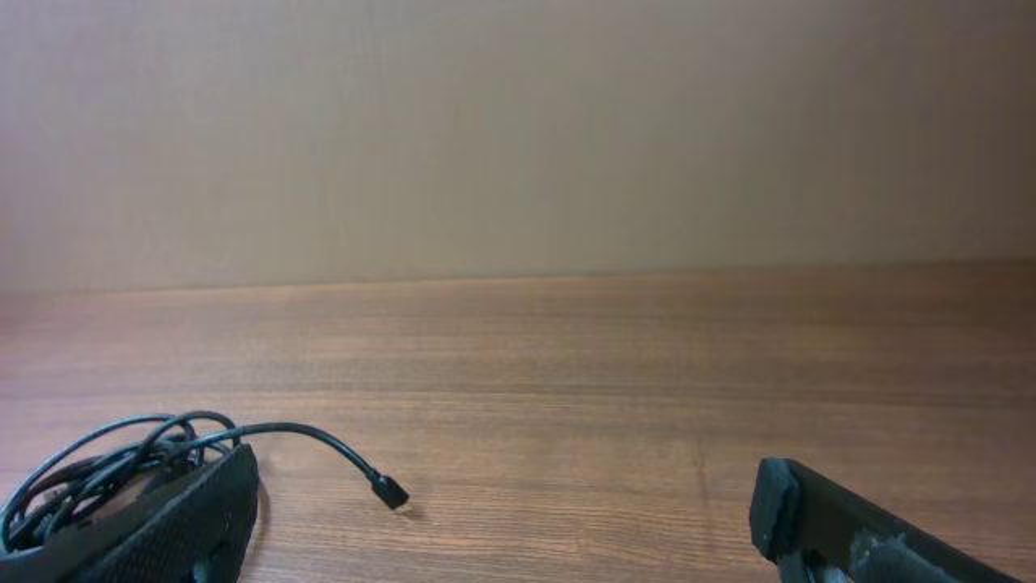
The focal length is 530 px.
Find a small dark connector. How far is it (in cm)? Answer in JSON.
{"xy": [386, 488], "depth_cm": 32.1}
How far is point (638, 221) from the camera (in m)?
0.602
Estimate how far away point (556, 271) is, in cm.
64.1
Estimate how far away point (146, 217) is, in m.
0.677
